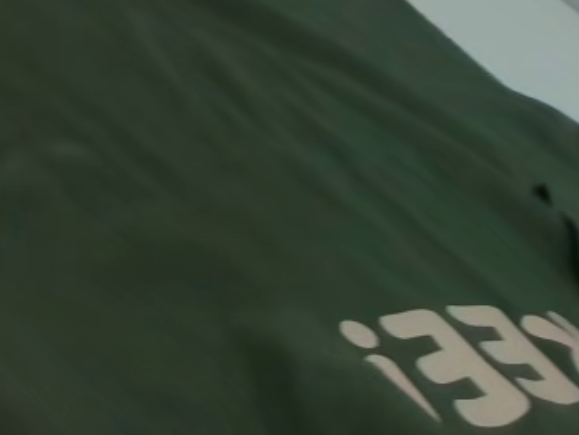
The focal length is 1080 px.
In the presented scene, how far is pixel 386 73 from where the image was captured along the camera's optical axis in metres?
0.580

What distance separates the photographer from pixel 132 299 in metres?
0.308

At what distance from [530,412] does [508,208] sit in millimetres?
159

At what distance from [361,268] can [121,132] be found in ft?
0.327

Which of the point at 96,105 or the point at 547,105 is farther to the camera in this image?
the point at 547,105

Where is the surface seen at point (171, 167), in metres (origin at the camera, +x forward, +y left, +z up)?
(0.390, 0.042, 0.018)

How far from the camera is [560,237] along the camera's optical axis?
494mm

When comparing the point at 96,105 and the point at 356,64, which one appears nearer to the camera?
the point at 96,105

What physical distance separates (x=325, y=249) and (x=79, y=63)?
125 millimetres

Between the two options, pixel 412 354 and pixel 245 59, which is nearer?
pixel 412 354

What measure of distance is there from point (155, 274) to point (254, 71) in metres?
0.206

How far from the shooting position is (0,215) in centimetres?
31.2

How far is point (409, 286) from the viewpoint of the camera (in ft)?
1.309

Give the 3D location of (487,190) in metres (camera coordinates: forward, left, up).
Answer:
(0.510, -0.093, 0.012)

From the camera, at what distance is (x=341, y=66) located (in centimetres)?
56.9

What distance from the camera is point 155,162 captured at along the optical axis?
0.388 meters

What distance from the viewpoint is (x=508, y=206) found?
50.3 cm

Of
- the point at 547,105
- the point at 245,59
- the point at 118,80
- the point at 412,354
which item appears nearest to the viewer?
the point at 412,354

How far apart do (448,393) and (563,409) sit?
5.2 cm

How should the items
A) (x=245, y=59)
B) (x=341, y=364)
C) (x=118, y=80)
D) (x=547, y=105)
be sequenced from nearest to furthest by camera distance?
(x=341, y=364) → (x=118, y=80) → (x=245, y=59) → (x=547, y=105)

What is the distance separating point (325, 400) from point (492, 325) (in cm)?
12.9

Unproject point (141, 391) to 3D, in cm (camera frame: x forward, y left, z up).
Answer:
(27.4, 3.8, -4.4)

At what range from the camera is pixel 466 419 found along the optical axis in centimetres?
33.8
